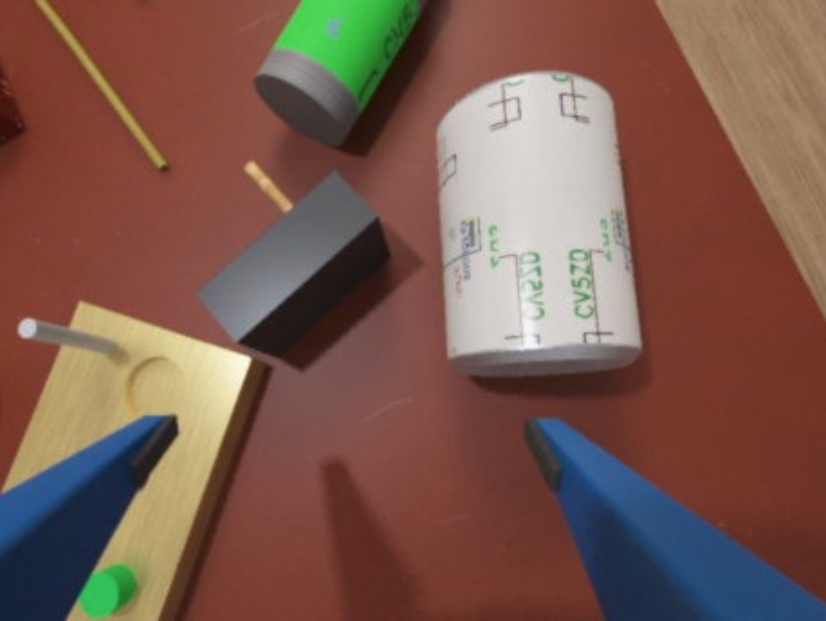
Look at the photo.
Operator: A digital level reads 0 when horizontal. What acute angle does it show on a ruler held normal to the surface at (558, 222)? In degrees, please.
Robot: 85
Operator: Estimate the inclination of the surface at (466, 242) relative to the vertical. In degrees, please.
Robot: 39
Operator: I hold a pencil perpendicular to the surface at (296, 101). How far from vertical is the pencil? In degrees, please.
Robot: 90
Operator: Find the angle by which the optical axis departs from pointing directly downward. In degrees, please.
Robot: 12
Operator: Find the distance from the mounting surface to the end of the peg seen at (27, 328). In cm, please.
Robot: 5
